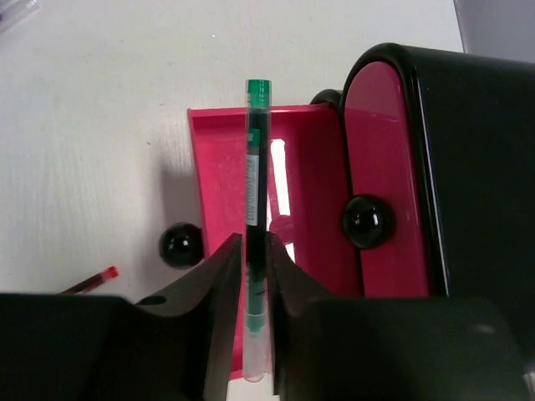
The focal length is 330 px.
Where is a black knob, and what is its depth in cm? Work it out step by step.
Pixel: (180, 241)
Edge pixels: (178, 222), (182, 267)
Apparent span = sqrt((182 - 178)^2 + (267 - 222)^2) = 45 px
Real span: about 2.9 cm
Distance from the camera = focal length * real span / apparent span = 330 * 2.9 / 45 = 21.3 cm
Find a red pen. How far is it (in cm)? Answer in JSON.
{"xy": [110, 273], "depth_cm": 26.5}
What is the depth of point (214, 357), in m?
0.075
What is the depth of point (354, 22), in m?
0.385
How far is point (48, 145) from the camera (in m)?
0.262
